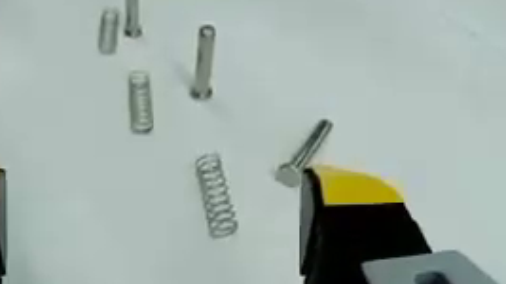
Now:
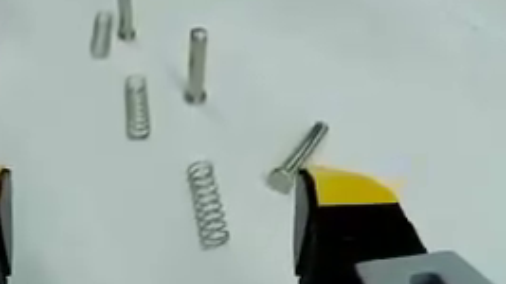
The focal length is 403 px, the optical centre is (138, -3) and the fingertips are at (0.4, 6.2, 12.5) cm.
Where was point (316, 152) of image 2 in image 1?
[321, 150]
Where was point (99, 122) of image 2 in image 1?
[103, 117]
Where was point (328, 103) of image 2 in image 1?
[329, 103]
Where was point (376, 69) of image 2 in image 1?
[375, 71]
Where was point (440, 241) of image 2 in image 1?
[442, 242]
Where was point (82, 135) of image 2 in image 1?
[89, 128]
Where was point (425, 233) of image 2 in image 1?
[428, 233]
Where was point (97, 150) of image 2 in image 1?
[100, 145]
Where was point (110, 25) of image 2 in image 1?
[117, 22]
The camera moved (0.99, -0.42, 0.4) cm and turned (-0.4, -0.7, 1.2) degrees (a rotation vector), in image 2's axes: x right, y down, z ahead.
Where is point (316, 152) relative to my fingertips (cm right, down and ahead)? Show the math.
Match in image 1: (321, 150)
Lens distortion: noticeable, but triangulation still works here
Corrected for the turn = (321, 150) rotated by (0.4, 0.7, -1.2) degrees = (330, 144)
Parallax in x = 330 − 316 = 14 px
Pixels from centre = 330 − 138 = 192 px
Depth = (focal length × move right − pixels from centre × move ahead) / parallax = (403 × 0.99 − 192 × 0.4) / 14 = (398.97 − 76.8) / 14 = 322.17 / 14 = 23.0 cm
Right of the camera ≈ 11.6 cm
Down from the camera ≈ 10.1 cm
From the fingertips = (right, down, depth) − fingertips = (11.6, 10.1, 23.0) − (0.4, 6.2, 12.5) = (11.2, 3.9, 10.5) cm
Between the fingers? no
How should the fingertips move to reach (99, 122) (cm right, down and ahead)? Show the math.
Match in image 1: (103, 117)
Lens distortion: too large to triangulate
Depth by eye ≈ 27.0 cm
Right of the camera ≈ -2.7 cm
Down from the camera ≈ 8.7 cm
From the fingertips = (right, down, depth) − fingertips = (-2.7, 8.7, 27.0) − (0.4, 6.2, 12.5) = (-3.1, 2.5, 14.5) cm
Between the fingers? no
